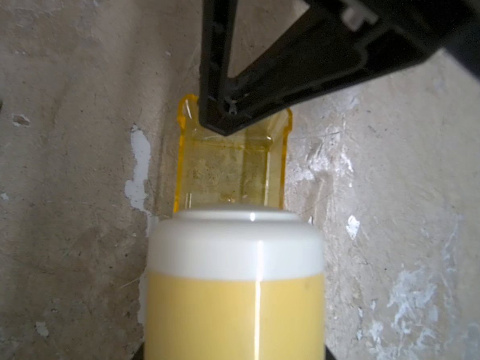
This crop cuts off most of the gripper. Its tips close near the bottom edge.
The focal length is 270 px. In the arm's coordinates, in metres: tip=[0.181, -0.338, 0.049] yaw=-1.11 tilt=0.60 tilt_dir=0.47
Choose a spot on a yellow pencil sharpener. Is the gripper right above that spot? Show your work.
Yellow pencil sharpener: at (234, 311)
Where the gripper would land: (236, 312)
Gap right in the image ~ 0.000 m
Gap up in the image ~ 0.020 m
Image right, in the arm's axes = (cos(yaw), sin(yaw)) = (cos(-1.11), sin(-1.11)) = (0.445, -0.896)
Image up, in the arm's axes = (-sin(yaw), cos(yaw)) = (0.896, 0.445)
Move = gap right * image right + gap up * image up = 0.000 * (0.445, -0.896) + 0.020 * (0.896, 0.445) = (0.018, 0.009) m
New position = tip + move = (0.181, -0.338) + (0.018, 0.009) = (0.199, -0.329) m
Length of the move = sqrt(0.018**2 + 0.009**2) = 0.02012 m
Lined up (within 0.02 m)? 0.02012 >= 0.02, so no
